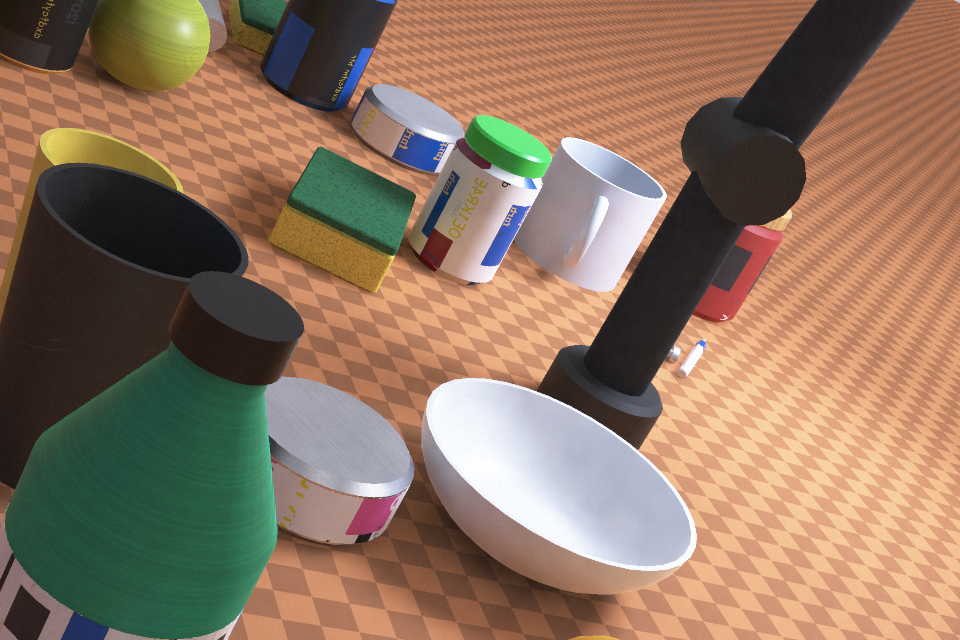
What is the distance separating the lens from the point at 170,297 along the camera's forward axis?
1.815 feet

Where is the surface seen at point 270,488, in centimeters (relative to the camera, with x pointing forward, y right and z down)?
(39.0, -5.3, 4.3)

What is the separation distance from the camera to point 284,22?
1152 mm

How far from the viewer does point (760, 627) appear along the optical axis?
78.5 centimetres

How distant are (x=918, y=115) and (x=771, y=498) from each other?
1.986 metres

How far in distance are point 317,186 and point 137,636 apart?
0.581 meters

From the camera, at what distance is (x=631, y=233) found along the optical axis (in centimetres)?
109.7

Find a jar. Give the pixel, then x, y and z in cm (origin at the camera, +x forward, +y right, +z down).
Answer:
(479, 201), at (96.9, 0.0, -7.5)

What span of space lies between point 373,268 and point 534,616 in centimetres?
28.7

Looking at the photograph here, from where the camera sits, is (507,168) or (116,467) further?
(507,168)

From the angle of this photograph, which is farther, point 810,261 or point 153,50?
point 810,261

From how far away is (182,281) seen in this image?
55.0 centimetres

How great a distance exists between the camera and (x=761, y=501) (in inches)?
36.41

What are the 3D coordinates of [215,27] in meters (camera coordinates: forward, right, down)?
(1.157, -0.200, -0.221)

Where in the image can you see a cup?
(95, 294)

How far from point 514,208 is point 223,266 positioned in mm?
395

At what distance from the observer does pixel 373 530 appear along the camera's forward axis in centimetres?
66.8

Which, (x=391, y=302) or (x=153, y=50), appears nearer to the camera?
(x=391, y=302)

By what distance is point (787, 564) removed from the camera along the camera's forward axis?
86.5 cm
